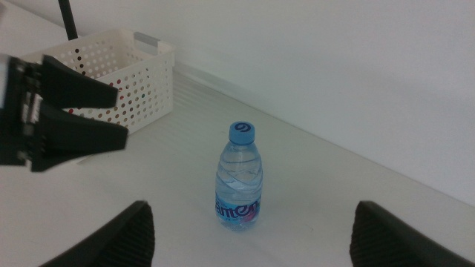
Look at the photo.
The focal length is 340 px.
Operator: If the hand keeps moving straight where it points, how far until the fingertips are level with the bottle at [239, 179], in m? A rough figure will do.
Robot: approx. 0.27 m
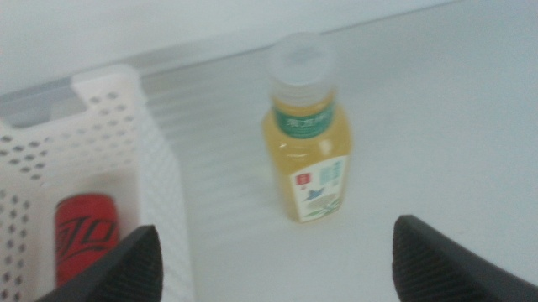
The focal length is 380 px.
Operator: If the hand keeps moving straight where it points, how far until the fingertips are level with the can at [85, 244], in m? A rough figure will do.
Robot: approx. 0.18 m
